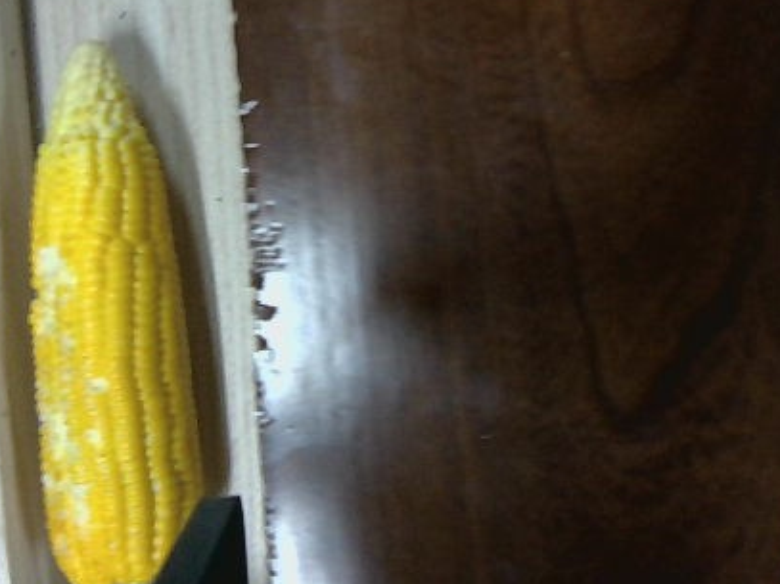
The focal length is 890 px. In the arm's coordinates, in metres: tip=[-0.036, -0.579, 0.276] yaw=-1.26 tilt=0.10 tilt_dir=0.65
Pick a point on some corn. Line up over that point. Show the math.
Corn: pixel (114, 376)
Where the gripper would land: (499, 401)
Offset right in the image ≈ -0.123 m
Offset up in the image ≈ -0.001 m
Image right, in the arm's axes = (cos(yaw), sin(yaw)) = (cos(-1.26), sin(-1.26)) = (0.306, -0.952)
Image up, in the arm's axes = (-sin(yaw), cos(yaw)) = (0.952, 0.306)
Move = offset right * image right + offset up * image up = -0.123 * (0.306, -0.952) + (-0.001) * (0.952, 0.306) = (-0.039, 0.117) m
Target = tip + move = (-0.036, -0.579) + (-0.039, 0.117) = (-0.075, -0.462) m
Length of the move = sqrt((-0.039)^2 + 0.117^2) = 0.123 m
Lined up before the move (within 0.02 m)? 0.123 >= 0.02, so no
